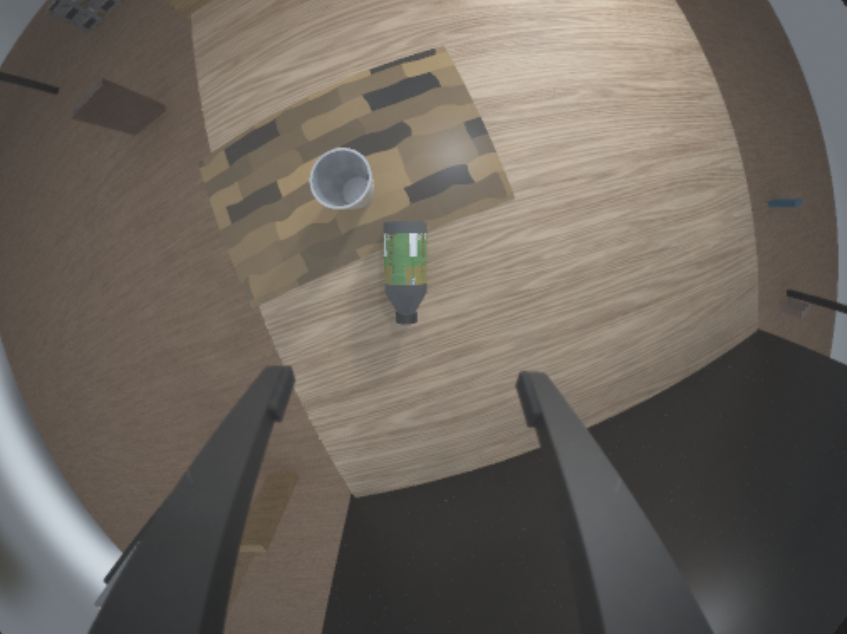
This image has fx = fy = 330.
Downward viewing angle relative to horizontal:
76 deg
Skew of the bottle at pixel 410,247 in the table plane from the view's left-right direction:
90 deg
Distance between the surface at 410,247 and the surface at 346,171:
5 inches
